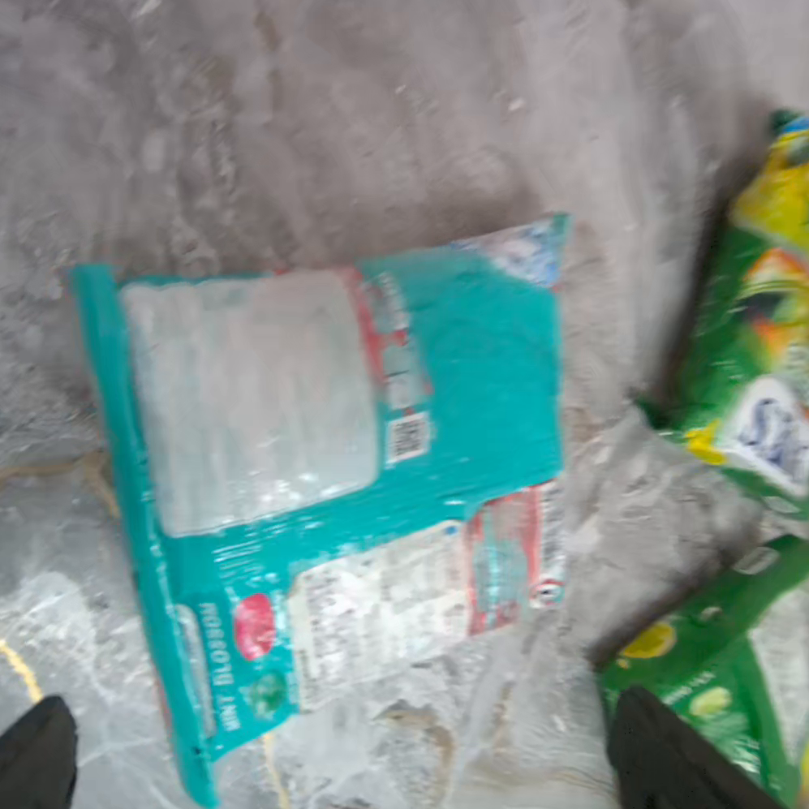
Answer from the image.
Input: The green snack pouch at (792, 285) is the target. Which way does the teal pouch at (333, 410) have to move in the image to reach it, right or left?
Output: Right
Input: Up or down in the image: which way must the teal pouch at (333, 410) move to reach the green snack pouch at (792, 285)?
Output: Up
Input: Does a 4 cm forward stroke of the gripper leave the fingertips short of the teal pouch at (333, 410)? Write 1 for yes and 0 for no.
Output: 1
